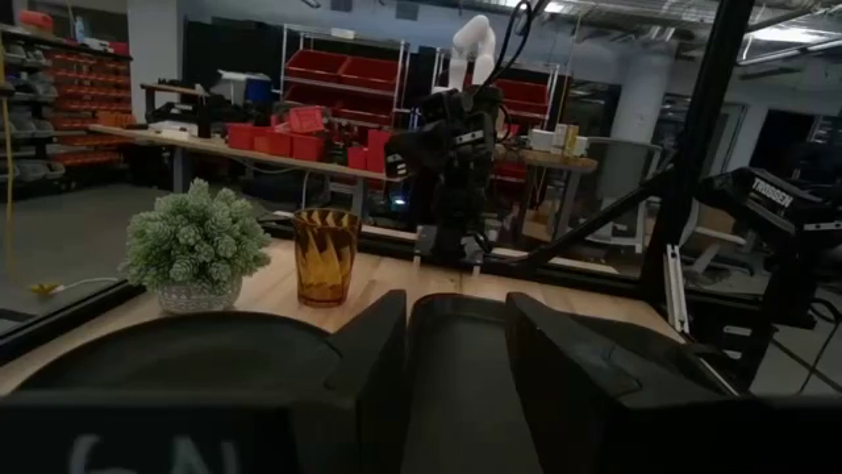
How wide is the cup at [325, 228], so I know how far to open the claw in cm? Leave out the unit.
7.2
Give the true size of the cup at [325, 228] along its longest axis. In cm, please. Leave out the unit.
12.9
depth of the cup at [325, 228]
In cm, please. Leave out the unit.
52.7
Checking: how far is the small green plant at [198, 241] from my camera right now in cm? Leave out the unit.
44.0
